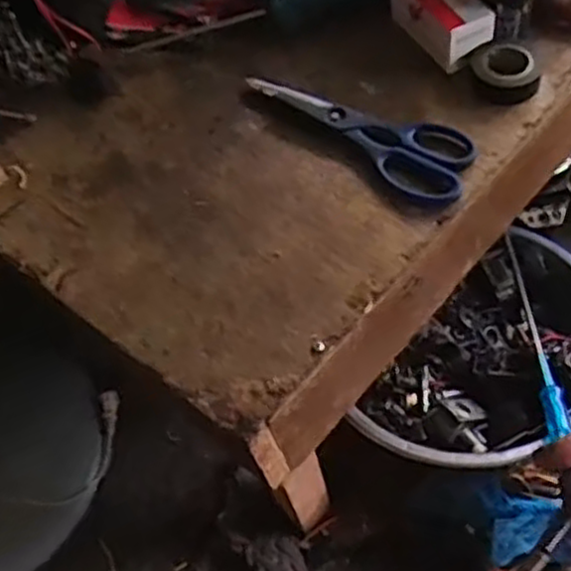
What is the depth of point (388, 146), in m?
0.595
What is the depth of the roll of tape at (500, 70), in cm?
62.0
